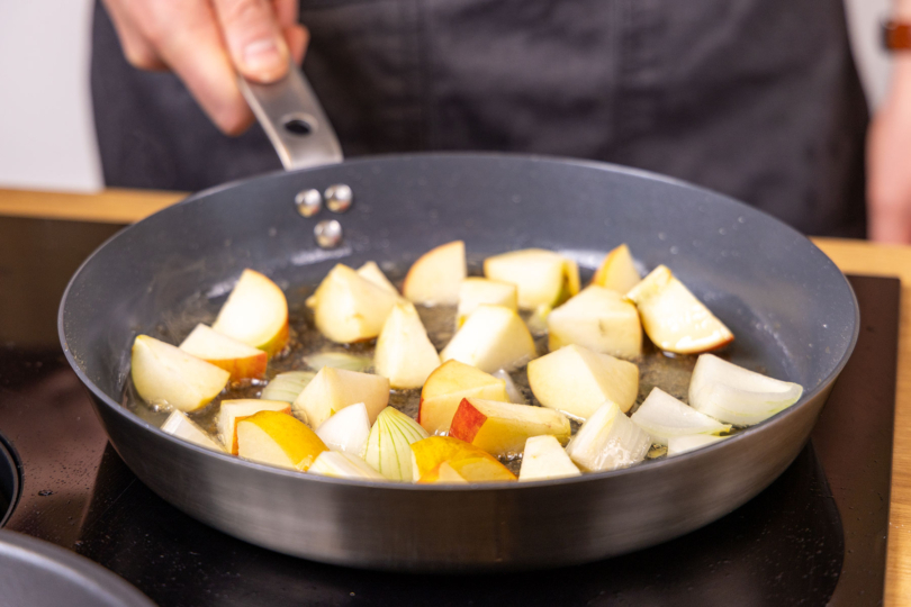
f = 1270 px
Q1. Tell me which of the pan handle at (294,120) and the white apple flesh at (583,381) is more distant from the lens.
A1. the pan handle

Q2. I want to know how far the onion piece at (738,392) is from the camera. A rough figure will do.
A2. approx. 447 mm

Q3. distance from camera to the pan rim at (513,483)? A rough figure will do.
A3. approx. 355 mm

Q4. How far does the camera sit from the apple wedge at (505,425)? A rough figure will do.
A4. approx. 425 mm

Q5. Distance from camera: which is greater, point (510,175) or point (444,400)?
A5. point (510,175)

Q6. Could you estimate how far point (770,161) is from the camera? A rough figure will do.
A6. approx. 734 mm

Q7. Taking depth into account, what's the distance between the apple wedge at (505,425) and the pan rim at (513,483)? A rough figure will do.
A7. approx. 70 mm

Q8. What's the range from the camera to point (686,55)? A rough figure will do.
A8. approx. 705 mm

